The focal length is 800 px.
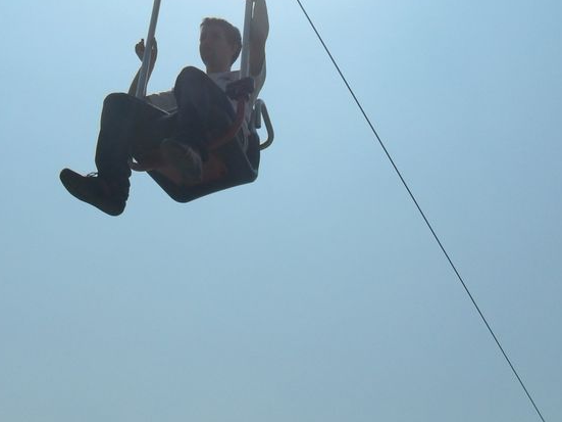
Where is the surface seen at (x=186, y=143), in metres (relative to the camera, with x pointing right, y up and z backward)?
(-0.43, 0.30, -3.61)

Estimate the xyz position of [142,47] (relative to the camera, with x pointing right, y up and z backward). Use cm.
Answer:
(-80, 94, -456)

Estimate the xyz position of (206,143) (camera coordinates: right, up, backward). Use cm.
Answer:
(-35, 31, -374)

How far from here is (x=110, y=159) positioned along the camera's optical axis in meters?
3.91

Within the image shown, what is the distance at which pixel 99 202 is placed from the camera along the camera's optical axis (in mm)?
3963

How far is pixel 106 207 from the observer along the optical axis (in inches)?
157

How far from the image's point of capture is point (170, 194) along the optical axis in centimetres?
431

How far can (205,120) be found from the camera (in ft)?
12.1

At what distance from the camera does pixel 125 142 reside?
3903mm

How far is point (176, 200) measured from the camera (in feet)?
14.2

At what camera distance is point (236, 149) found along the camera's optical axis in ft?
12.6

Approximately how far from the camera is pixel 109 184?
12.9ft
